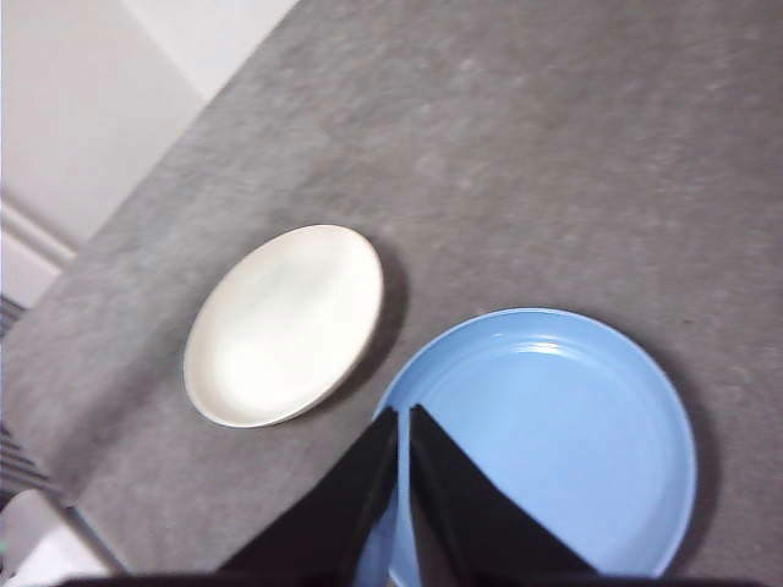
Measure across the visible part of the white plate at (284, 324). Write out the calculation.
Physical size: about 19.9 cm
Edge pixels: (211, 420), (358, 234)
Size in the image = sqrt((358 - 211)^2 + (420 - 234)^2) = 237 px
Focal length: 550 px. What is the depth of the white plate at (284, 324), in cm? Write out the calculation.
Depth = focal length * physical size / size in the image = 550 * 19.9 / 237 = 46.2 cm
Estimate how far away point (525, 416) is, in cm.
36.2
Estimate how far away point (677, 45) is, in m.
0.492
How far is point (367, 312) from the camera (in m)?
0.456
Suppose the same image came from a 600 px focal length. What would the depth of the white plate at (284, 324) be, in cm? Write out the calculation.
Depth = focal length * physical size / size in the image = 600 * 19.9 / 237 = 50.4 cm
